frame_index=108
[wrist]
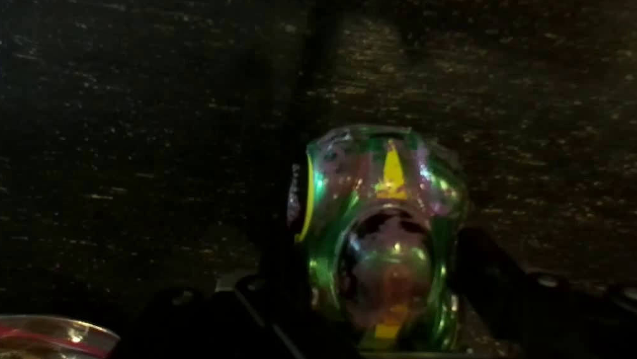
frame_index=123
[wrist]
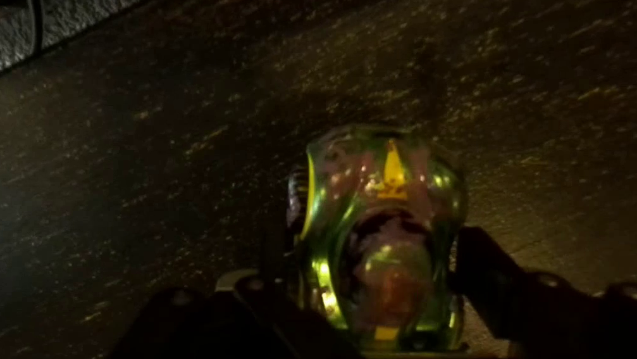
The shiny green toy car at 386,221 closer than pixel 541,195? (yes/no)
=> yes
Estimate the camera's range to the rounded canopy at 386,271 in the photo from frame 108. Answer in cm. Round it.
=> 13 cm
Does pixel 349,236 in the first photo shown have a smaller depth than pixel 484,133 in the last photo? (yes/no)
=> yes
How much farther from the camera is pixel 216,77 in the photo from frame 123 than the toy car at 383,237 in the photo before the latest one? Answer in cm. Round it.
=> 6 cm
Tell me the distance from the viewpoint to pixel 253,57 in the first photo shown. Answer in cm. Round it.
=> 17 cm
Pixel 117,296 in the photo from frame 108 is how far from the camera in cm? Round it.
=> 18 cm
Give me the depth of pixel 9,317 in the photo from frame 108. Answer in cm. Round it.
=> 15 cm
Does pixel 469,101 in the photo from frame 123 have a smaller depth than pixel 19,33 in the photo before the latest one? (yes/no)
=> no
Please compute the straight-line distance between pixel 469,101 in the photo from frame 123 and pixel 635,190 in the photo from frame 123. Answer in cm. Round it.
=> 8 cm
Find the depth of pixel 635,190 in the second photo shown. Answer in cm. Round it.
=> 21 cm
